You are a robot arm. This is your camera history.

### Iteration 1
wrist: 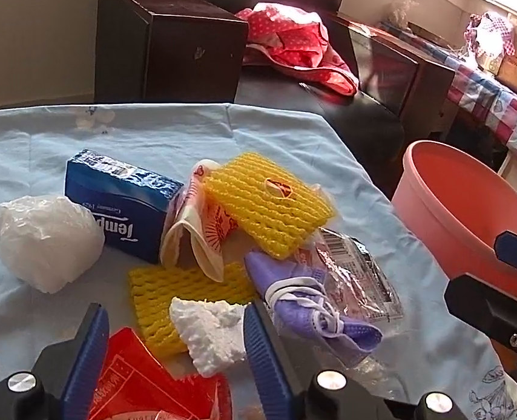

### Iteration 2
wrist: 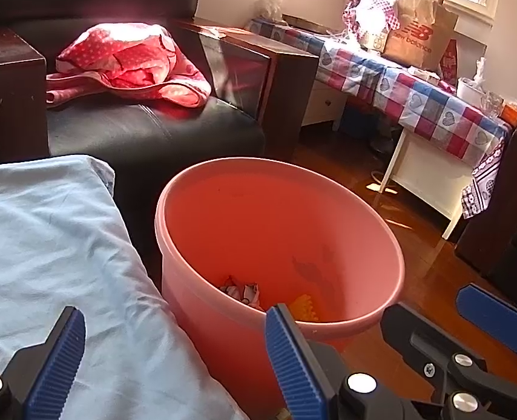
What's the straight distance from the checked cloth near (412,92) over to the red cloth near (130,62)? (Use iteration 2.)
Approx. 104.1 cm.
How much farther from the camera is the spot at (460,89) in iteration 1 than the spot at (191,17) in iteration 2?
26.0 cm.
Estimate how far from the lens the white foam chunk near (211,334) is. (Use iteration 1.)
Approx. 13.5 cm.
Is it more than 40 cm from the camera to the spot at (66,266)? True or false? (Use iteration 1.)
False.
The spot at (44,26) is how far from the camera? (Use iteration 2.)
Approx. 82.5 cm.
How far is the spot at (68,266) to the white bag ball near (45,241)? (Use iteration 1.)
Approx. 2.1 cm.
